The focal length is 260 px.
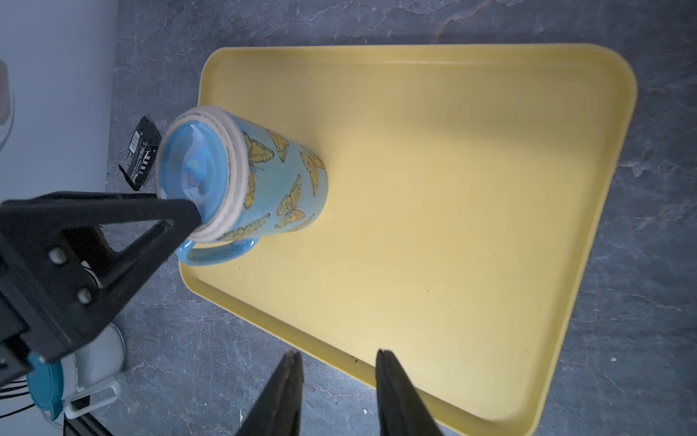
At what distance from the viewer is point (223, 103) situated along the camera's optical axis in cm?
29.7

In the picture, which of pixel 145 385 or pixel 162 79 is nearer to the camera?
pixel 162 79

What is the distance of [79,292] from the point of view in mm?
118

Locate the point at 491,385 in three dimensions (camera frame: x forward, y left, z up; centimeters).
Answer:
(20.5, -11.0, -12.1)

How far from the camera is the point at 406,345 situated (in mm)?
228

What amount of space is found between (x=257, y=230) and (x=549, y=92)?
22.4cm

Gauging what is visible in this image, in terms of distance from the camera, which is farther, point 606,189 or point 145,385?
point 145,385

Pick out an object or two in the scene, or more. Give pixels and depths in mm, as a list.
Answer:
- flat yellow plastic tray (457, 188): 209 mm

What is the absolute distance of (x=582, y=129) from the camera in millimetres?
179

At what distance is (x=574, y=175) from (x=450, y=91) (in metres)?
0.103

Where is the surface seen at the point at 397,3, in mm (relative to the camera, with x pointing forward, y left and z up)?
(225, -42, 175)

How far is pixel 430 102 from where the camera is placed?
0.214 meters

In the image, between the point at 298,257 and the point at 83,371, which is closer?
the point at 298,257

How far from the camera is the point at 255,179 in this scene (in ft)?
0.525

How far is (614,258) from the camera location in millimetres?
179

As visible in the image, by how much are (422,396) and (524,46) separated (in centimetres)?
26.1

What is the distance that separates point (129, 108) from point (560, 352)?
56.5 cm

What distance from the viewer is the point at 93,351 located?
35.6cm
